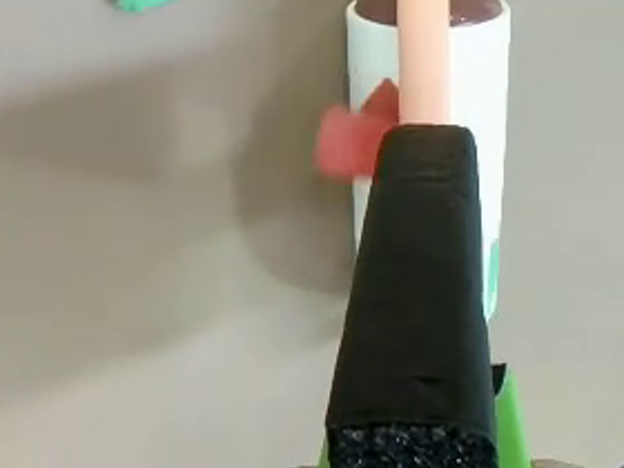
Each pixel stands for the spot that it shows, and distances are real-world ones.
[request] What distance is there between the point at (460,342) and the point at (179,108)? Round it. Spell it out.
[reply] Thirteen centimetres.
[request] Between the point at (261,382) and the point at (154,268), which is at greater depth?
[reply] The point at (261,382).
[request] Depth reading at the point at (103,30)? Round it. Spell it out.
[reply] Nineteen centimetres.
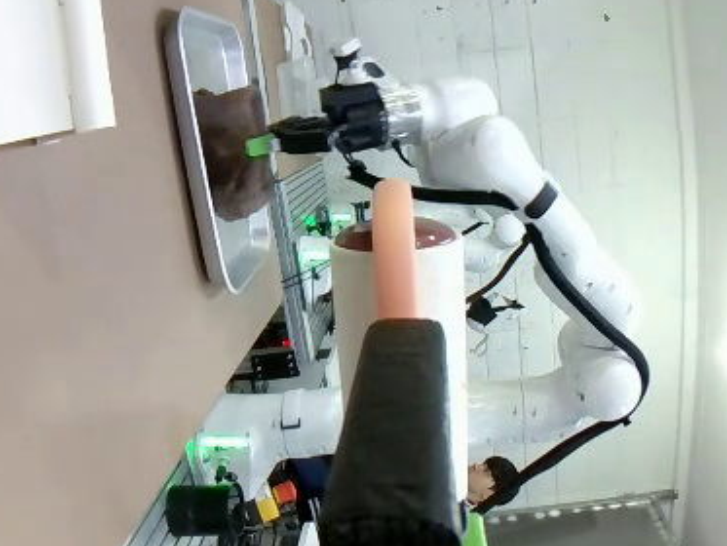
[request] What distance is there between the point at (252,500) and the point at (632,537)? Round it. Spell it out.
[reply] Three hundred thirty-seven centimetres.
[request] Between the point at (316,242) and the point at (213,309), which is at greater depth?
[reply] The point at (316,242).
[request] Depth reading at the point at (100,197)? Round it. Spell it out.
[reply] Fifty-nine centimetres.
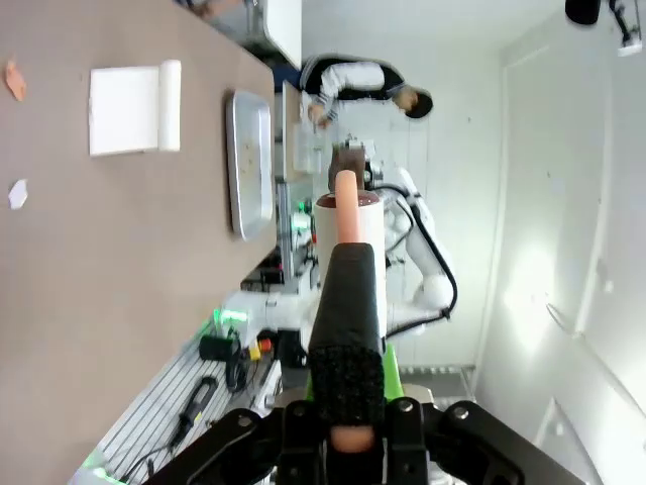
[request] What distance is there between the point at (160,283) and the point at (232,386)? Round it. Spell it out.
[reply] Seventy-five centimetres.
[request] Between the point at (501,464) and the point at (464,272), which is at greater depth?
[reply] The point at (464,272).
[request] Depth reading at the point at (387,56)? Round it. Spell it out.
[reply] Three hundred forty-one centimetres.
